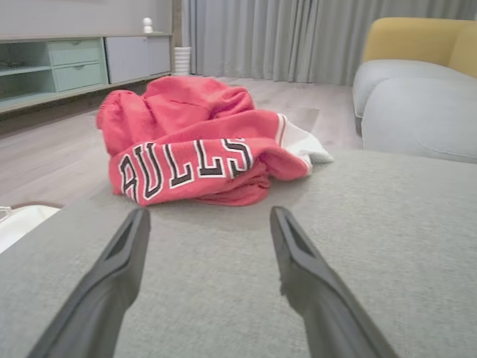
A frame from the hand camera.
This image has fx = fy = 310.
What is the longest measurement of the garment located at <198, 148>, in metres? A rough figure will do.
=> 0.26
